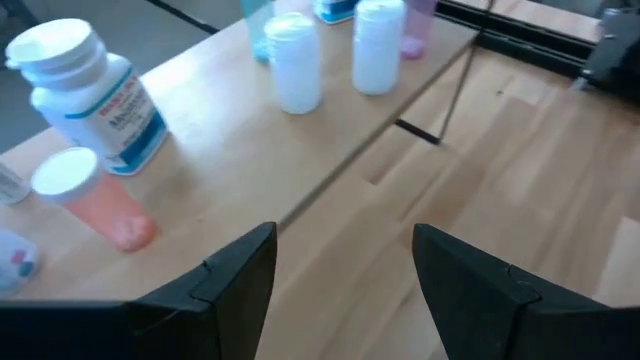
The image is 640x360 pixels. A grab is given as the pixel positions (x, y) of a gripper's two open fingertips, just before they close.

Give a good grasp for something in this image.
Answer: [[60, 242], [146, 173]]

